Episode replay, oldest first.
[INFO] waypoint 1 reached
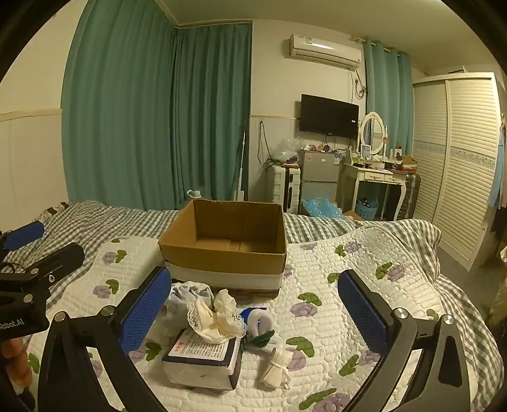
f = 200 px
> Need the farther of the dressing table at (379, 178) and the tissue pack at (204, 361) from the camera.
dressing table
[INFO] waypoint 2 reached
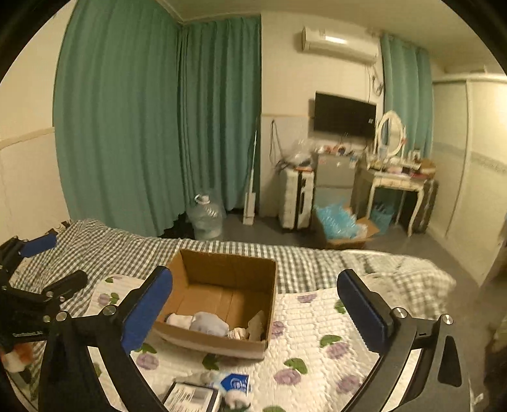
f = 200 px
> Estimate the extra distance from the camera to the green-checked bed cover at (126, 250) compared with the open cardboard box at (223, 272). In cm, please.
12.5
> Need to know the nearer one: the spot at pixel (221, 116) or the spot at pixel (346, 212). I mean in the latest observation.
spot at pixel (346, 212)
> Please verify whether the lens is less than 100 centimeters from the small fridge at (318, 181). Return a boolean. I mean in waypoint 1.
False
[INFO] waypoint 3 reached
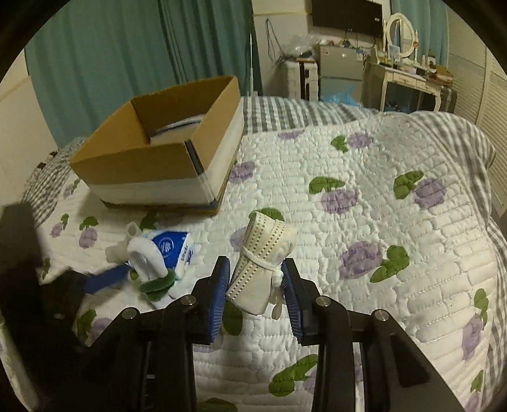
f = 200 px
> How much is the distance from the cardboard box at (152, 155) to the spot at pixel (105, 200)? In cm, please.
15.1
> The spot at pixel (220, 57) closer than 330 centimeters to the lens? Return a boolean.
True
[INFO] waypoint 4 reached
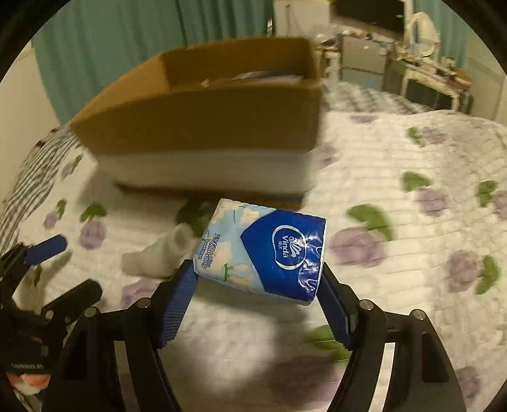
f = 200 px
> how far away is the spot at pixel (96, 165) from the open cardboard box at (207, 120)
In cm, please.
24.9
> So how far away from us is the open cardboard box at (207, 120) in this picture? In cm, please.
10.1
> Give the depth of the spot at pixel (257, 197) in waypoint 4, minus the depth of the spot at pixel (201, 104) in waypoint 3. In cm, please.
-13.4
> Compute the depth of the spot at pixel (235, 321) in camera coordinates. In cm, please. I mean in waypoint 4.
11.3
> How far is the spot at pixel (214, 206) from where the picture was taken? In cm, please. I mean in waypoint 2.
166.9
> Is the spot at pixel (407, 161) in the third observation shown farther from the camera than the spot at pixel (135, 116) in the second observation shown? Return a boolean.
False
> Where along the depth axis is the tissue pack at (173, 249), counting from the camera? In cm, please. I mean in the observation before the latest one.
18.8
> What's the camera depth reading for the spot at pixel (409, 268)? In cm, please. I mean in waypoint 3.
12.3
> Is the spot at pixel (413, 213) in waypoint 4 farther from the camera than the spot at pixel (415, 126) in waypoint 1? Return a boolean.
False
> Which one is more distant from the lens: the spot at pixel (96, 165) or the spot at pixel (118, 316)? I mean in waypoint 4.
spot at pixel (96, 165)
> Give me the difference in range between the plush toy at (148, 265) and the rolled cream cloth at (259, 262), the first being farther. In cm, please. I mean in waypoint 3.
4.1
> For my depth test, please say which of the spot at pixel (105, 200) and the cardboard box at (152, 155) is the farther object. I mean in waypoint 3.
spot at pixel (105, 200)
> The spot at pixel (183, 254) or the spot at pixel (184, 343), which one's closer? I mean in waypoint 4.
spot at pixel (184, 343)
